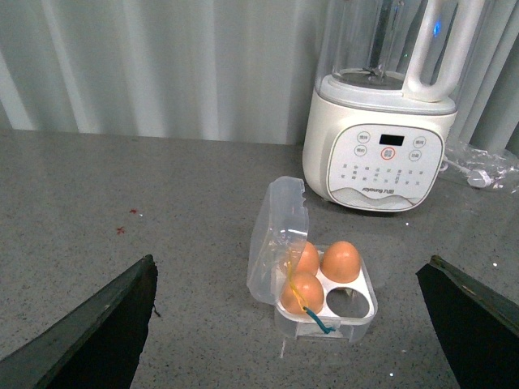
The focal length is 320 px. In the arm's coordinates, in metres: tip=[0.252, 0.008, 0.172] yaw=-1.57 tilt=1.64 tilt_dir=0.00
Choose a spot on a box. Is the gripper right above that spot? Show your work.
Box: at (271, 227)
Going straight down, the gripper lands: below the image
Error right in the image ≈ 0.003 m
Error up in the image ≈ 0.122 m
Image right, in the arm's axes = (cos(yaw), sin(yaw)) = (cos(-1.57), sin(-1.57)) = (0.001, -1.000)
Image up, in the arm's axes = (-sin(yaw), cos(yaw)) = (1.000, 0.001)
Move = error right × image right + error up × image up = 0.003 × (0.001, -1.000) + 0.122 × (1.000, 0.001) = (0.122, -0.003) m
Target = tip + move = (0.252, 0.008) + (0.122, -0.003) = (0.374, 0.005) m
Length of the move = √(0.122² + (-0.003)²) = 0.122 m
Lined up (within 0.02 m)? 0.122 ≥ 0.02, so no
